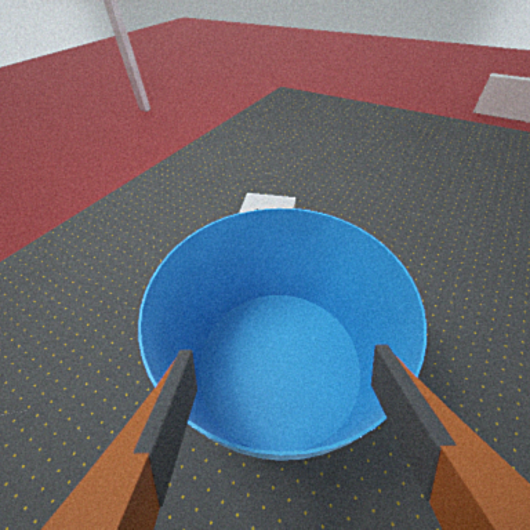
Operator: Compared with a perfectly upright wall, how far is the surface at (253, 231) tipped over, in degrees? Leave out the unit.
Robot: 5
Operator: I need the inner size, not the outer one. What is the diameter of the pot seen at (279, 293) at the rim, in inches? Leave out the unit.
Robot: 6
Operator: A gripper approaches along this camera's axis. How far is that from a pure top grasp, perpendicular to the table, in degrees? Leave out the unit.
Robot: 41
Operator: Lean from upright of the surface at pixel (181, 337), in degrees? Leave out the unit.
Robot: 10
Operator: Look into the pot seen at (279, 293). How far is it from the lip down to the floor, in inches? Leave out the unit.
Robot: 4
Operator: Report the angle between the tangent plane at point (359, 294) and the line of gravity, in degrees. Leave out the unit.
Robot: 9
